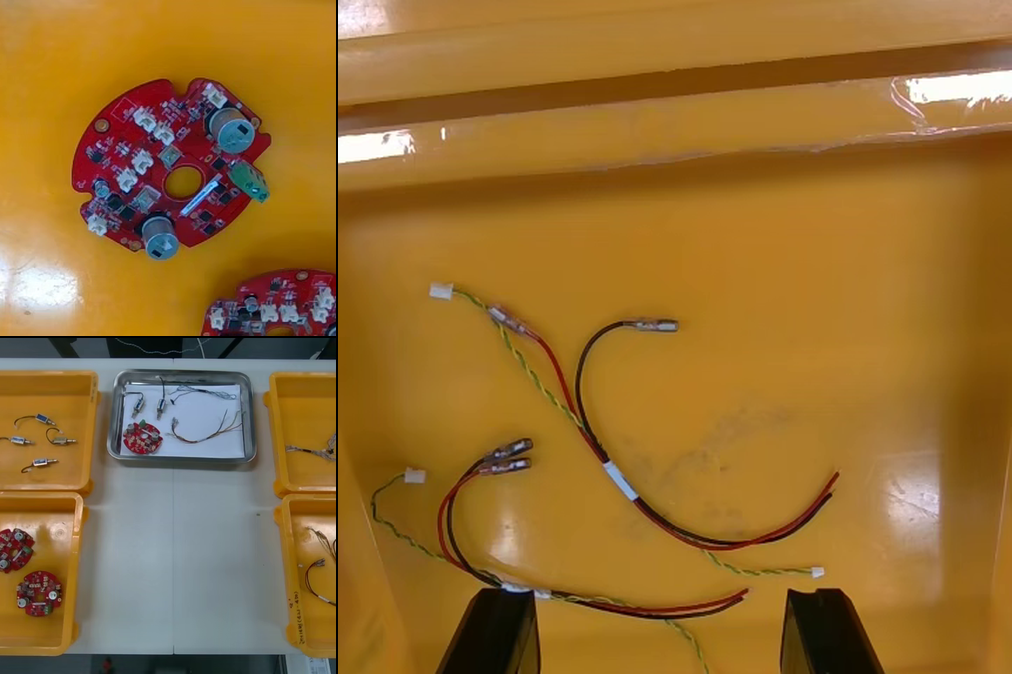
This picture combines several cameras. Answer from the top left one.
(1) How far is the point at (163, 169) from where the picture was taken? Give it in inches.
Solution: 8.5 in
(2) Give the 3D distance separating the point at (195, 31) and the point at (100, 216). Give it in inches.
Solution: 3.8 in
(3) Estimate the distance from the camera to the point at (94, 46). Give it in inches.
Solution: 7.9 in
(4) I want to know how far the point at (120, 26) is from the camera. Give it in inches.
Solution: 7.8 in
(5) Estimate the distance from the camera to the point at (48, 33). Give it in inches.
Solution: 7.8 in
